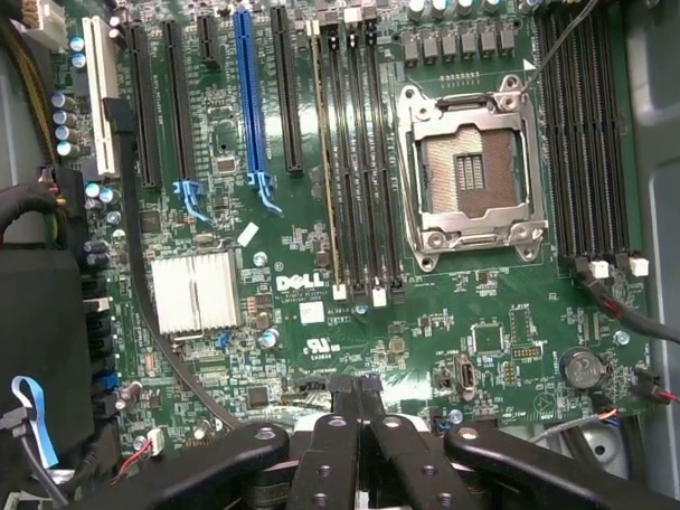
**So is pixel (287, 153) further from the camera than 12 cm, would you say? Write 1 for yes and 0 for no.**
1

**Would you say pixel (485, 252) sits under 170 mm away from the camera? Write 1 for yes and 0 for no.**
0

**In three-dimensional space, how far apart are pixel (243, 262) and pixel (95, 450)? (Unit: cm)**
12.6 cm

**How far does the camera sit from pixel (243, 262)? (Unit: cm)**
25.0 cm

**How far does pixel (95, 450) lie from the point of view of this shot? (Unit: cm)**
22.9 cm

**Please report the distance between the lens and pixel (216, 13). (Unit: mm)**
248 mm

